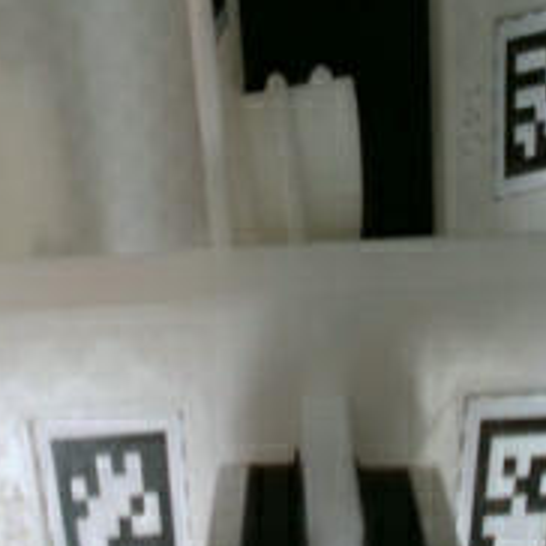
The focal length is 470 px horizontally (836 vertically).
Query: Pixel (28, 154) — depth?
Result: about 0.128 m
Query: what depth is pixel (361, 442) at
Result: about 0.075 m
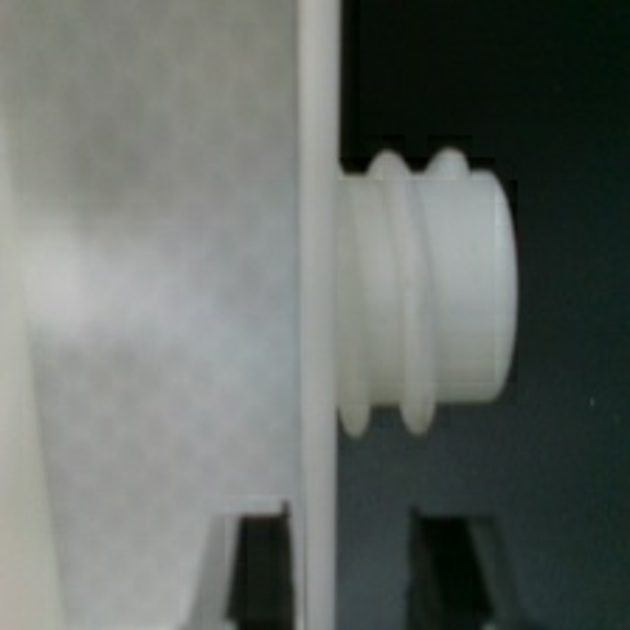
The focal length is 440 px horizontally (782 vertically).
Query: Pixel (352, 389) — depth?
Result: about 0.065 m
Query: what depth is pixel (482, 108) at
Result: about 0.095 m
